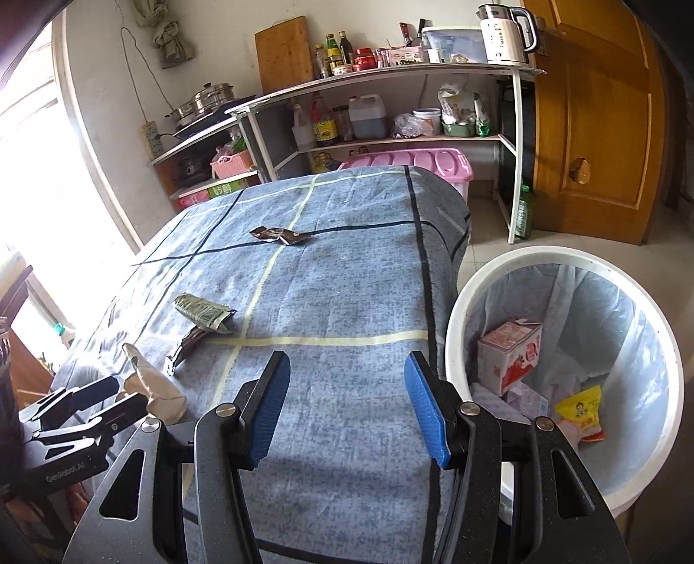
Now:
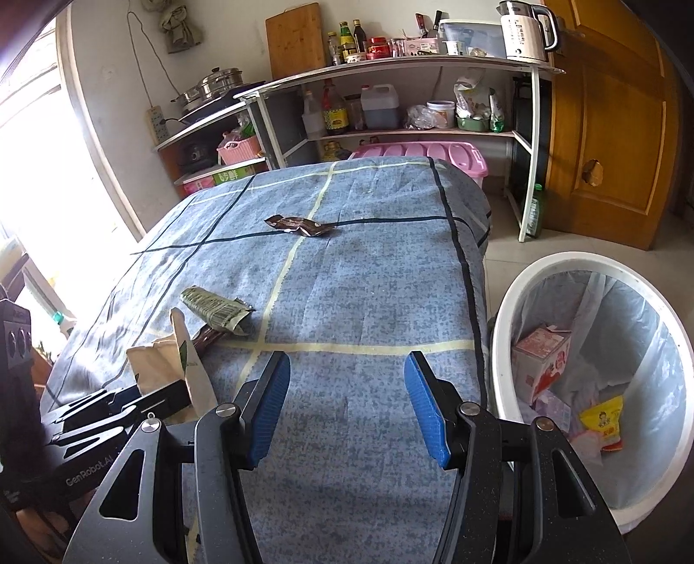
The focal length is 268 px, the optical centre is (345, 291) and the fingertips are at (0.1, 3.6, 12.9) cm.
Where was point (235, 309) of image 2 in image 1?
[218, 311]
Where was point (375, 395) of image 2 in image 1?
[334, 380]
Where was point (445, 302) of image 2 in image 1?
[402, 298]
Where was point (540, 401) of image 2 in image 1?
[513, 393]
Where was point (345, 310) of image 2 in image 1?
[313, 308]
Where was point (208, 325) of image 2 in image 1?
[197, 326]
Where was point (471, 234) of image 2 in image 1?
[438, 235]
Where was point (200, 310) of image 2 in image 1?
[189, 314]
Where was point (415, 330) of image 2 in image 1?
[374, 323]
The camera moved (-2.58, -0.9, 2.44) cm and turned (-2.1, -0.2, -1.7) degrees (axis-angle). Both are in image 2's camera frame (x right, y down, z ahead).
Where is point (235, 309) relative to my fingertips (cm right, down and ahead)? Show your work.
Match in image 1: (218, 311)
Lens distortion: too large to triangulate
Depth by eye: about 20.4 cm
Right of the camera: about -8.9 cm
Down from the camera: about 1.5 cm
From the fingertips = (right, down, depth) - fingertips = (-8.9, 1.5, 20.4) - (0.1, 3.6, 12.9) = (-9.0, -2.1, 7.5) cm
Between the fingers? no
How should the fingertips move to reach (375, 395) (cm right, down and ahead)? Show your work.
Match in image 1: (334, 380)
Lens distortion: too large to triangulate
Depth by eye: about 15.0 cm
Right of the camera: about 1.8 cm
Down from the camera: about 6.2 cm
From the fingertips = (right, down, depth) - fingertips = (1.8, 6.2, 15.0) - (0.1, 3.6, 12.9) = (1.7, 2.6, 2.1) cm
Between the fingers? no
